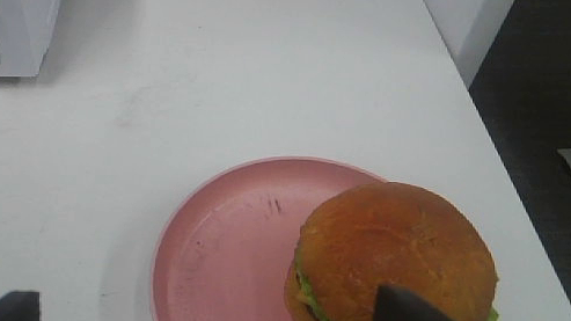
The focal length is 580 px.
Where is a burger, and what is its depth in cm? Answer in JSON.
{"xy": [393, 262], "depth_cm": 30.3}
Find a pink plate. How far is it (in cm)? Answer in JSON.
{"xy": [218, 307], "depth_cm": 38.6}
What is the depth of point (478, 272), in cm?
30.9
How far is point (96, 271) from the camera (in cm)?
40.5
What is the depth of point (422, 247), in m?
0.30
